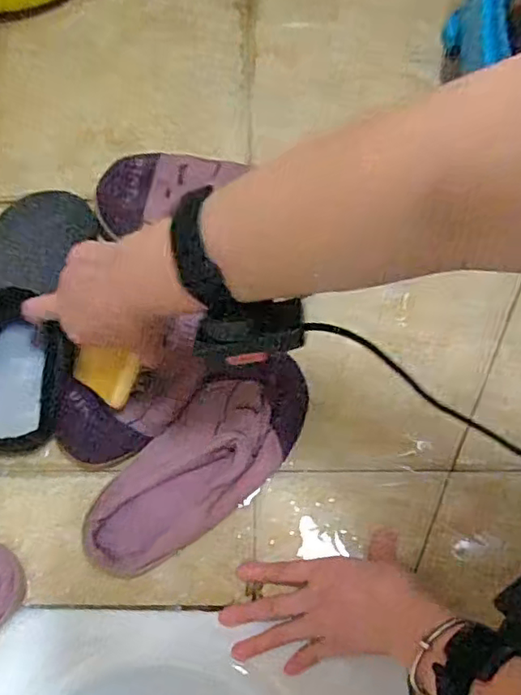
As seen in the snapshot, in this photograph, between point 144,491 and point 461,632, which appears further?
point 144,491

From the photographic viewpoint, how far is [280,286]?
335 millimetres

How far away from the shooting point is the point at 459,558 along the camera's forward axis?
509 millimetres

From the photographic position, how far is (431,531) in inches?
20.64

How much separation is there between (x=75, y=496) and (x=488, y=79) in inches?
17.09

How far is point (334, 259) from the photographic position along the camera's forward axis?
306 mm

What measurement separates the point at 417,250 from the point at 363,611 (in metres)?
0.282

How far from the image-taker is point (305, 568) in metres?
0.482

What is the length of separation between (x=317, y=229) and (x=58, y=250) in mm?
397

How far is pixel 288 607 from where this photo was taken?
1.563 feet

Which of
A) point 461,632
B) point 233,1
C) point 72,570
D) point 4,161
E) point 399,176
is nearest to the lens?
point 399,176

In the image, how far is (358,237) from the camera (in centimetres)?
29.4

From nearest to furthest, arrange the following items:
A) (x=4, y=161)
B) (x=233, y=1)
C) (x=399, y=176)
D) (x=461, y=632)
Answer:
(x=399, y=176), (x=461, y=632), (x=4, y=161), (x=233, y=1)

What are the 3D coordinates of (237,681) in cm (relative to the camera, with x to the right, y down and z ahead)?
(-1.8, 28.5, 45.9)

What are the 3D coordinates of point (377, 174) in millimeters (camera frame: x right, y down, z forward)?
(48, -69, 276)

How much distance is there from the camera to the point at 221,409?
52.7 centimetres

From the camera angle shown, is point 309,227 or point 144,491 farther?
point 144,491

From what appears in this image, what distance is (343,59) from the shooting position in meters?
0.778

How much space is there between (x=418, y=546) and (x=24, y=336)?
399mm

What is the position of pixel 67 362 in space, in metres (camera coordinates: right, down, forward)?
(-0.170, 0.015, 0.512)

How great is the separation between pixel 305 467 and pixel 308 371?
0.300 feet

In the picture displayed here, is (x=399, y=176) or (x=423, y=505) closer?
(x=399, y=176)

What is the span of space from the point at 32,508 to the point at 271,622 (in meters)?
0.241
